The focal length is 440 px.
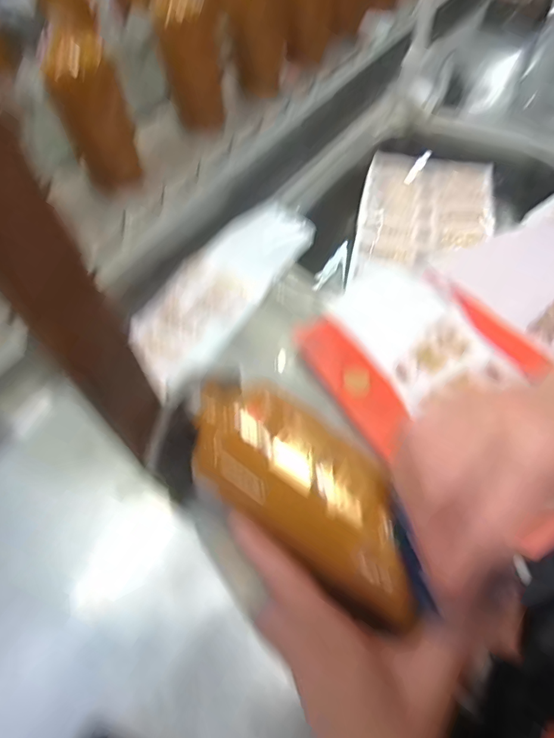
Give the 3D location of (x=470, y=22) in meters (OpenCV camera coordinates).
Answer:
(0.407, -0.731, 0.929)

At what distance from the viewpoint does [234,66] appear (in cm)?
70.6

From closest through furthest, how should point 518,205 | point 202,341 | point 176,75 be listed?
1. point 202,341
2. point 176,75
3. point 518,205

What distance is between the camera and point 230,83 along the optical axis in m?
0.72

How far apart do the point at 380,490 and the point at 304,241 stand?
388 millimetres

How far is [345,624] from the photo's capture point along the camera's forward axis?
9.39 inches

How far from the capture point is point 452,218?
0.62 meters

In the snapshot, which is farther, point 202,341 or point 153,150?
point 153,150

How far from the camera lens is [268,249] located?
55.7 centimetres

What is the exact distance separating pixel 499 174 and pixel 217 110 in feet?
1.52

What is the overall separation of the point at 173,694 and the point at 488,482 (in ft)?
0.86

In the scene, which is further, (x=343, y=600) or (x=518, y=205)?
(x=518, y=205)

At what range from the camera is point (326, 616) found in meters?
0.24

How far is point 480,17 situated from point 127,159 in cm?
86.0

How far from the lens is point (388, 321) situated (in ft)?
1.68

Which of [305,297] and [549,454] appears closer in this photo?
[549,454]

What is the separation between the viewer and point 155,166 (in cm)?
62.8

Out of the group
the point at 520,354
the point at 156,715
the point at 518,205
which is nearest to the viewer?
the point at 156,715

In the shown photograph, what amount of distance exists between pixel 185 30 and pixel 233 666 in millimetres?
712

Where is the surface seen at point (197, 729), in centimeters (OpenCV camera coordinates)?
(-5.1, 23.3, 28.5)

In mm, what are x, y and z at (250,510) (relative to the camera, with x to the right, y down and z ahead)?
(-16, 85, 264)

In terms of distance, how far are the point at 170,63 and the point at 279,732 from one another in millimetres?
745

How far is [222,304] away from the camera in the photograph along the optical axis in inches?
20.54
